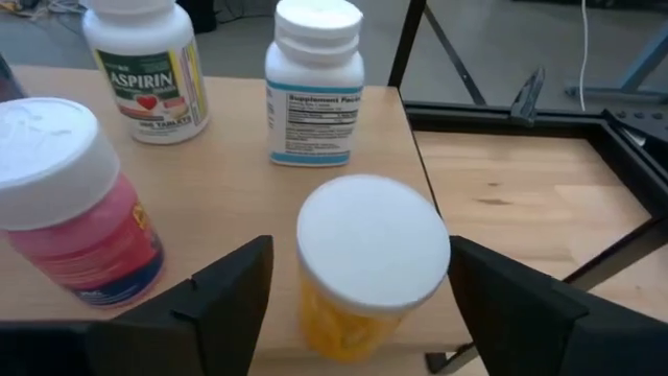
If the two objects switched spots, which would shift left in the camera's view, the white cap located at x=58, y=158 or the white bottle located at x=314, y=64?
The white bottle.
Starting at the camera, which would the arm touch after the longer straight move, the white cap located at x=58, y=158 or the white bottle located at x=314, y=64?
The white bottle.
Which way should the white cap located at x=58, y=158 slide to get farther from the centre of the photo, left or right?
Left.
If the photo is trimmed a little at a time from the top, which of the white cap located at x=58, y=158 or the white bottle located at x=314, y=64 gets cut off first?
The white bottle.
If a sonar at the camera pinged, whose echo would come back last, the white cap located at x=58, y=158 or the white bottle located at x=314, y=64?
The white bottle.
